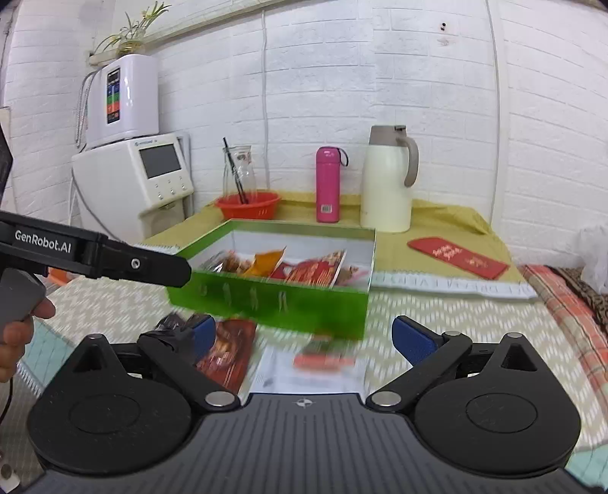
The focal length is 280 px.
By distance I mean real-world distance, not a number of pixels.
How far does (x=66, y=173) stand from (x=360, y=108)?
3.678 ft

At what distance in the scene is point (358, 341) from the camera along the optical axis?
31.1cm

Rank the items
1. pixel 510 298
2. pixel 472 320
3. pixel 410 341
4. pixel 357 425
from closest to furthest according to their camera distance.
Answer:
pixel 357 425 < pixel 410 341 < pixel 472 320 < pixel 510 298

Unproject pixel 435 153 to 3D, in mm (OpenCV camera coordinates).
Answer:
(350, -251, 675)

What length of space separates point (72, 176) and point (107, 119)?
310 mm

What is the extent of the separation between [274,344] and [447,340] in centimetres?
25.2

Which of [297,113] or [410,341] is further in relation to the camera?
[297,113]

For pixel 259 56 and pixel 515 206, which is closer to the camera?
pixel 515 206

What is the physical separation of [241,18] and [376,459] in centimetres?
101.0

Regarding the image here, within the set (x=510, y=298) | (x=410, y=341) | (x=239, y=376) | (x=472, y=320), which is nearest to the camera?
(x=410, y=341)

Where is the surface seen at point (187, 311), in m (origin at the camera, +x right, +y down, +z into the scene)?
(-0.165, 0.091, 0.369)

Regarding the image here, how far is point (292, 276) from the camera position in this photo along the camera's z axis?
380 millimetres

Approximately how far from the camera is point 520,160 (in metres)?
0.591

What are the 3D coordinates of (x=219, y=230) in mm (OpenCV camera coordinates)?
(-155, -31, 504)

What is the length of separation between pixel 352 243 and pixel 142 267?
38.9cm

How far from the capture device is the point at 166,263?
0.493 ft

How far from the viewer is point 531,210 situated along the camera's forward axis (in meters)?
0.624

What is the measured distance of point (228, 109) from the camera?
2.610 feet

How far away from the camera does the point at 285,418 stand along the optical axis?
1.90 inches

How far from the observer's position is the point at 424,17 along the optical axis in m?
0.532

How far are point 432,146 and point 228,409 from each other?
30.55 inches

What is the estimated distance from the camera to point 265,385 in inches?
9.16
